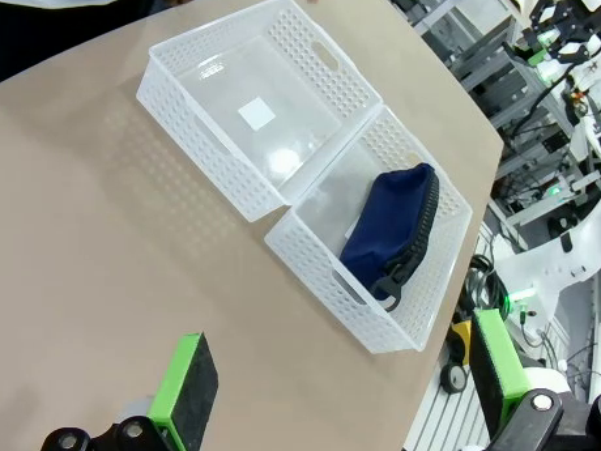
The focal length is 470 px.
the spot at (294, 79)-the pouch located at (396, 224) closer to camera - the pouch located at (396, 224)
est. distance the spot at (486, 254) to the spot at (166, 93) - 85.7 cm
camera-to-spot at (323, 348) distance - 51.3 cm
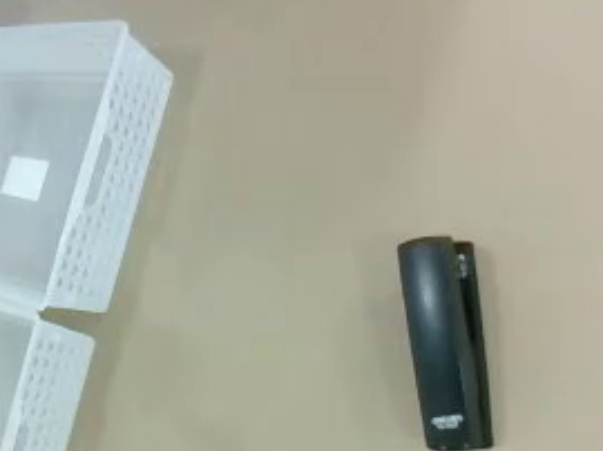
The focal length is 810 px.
the spot at (264, 322)-the stapler located at (445, 342) closer to camera - the stapler located at (445, 342)
est. distance the spot at (282, 284) to the stapler located at (445, 342) - 14.0 cm
camera-to-spot at (467, 275) distance - 45.6 cm
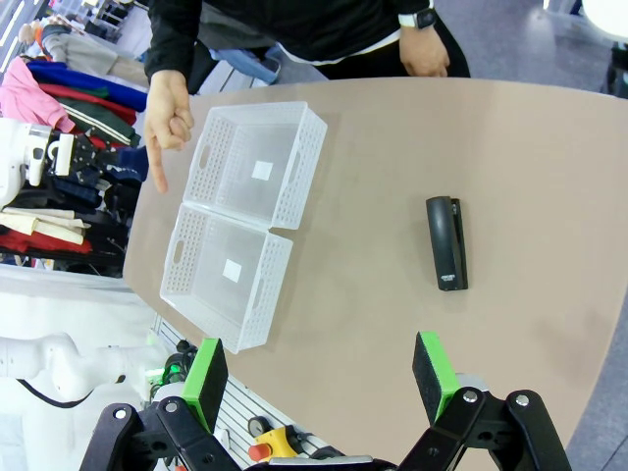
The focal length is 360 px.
the spot at (59, 349)-the stapler located at (446, 255) closer to camera - the stapler located at (446, 255)
est. distance the stapler located at (446, 255) to the spot at (476, 206) - 8.6 cm
camera-to-spot at (476, 206) distance - 43.1 cm
